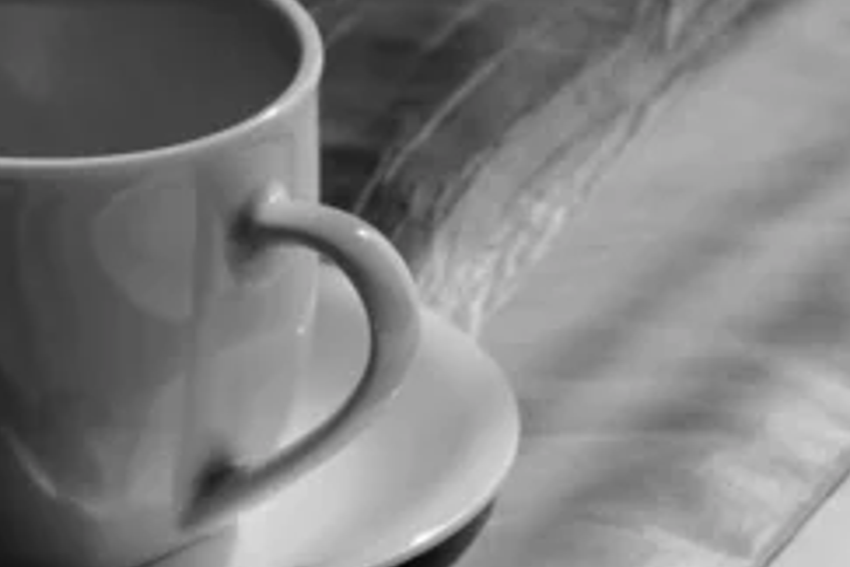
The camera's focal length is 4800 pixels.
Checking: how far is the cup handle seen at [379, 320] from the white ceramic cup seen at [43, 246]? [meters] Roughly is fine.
0.06 m
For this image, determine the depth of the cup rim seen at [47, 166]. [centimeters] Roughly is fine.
69 cm
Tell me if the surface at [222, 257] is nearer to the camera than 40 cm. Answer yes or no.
no
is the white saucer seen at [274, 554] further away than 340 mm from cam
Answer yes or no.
yes
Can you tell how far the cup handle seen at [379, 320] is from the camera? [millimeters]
716 mm
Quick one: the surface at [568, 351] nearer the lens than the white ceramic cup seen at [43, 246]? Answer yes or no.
no
